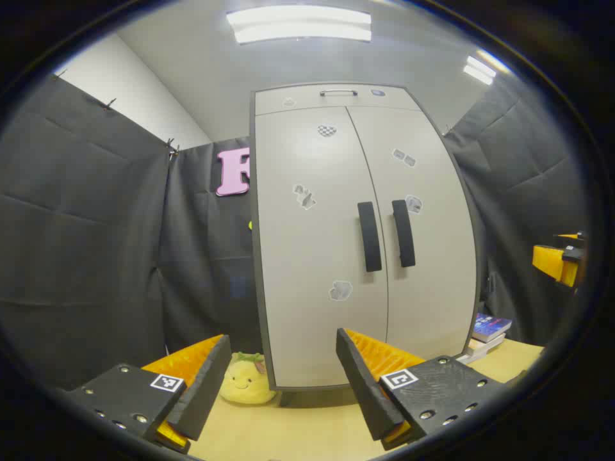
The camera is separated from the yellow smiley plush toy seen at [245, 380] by 42.2 centimetres.
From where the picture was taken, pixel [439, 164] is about 42.6 centimetres away.
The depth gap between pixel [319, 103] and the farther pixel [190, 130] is 128.2 centimetres.
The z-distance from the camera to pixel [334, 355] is 35.6 centimetres.
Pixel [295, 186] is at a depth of 41.5 centimetres.
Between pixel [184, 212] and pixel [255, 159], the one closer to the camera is pixel [255, 159].
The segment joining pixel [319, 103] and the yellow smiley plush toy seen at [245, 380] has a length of 90.6 centimetres.
